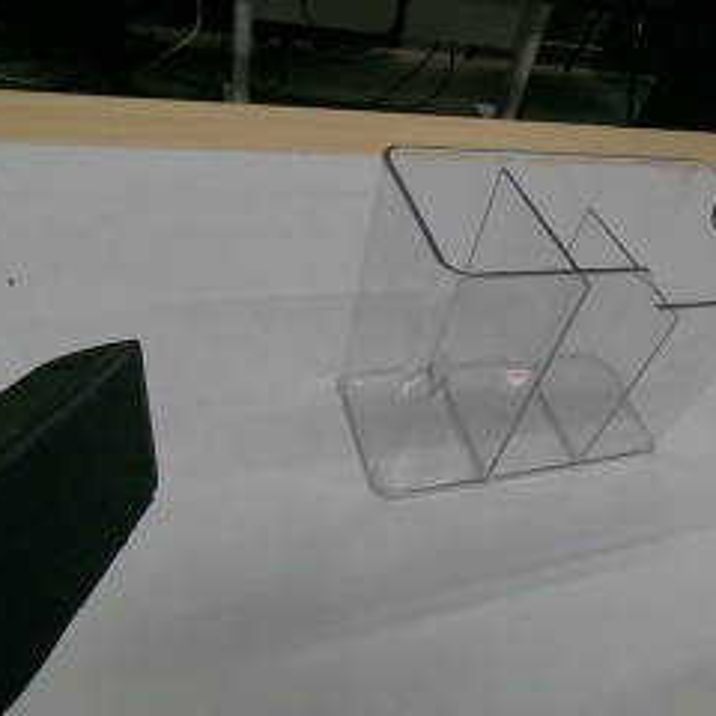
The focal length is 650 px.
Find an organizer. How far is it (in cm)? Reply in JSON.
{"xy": [562, 302], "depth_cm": 17.6}
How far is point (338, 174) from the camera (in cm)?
36.5
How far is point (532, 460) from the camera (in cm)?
24.3
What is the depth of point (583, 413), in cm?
22.7
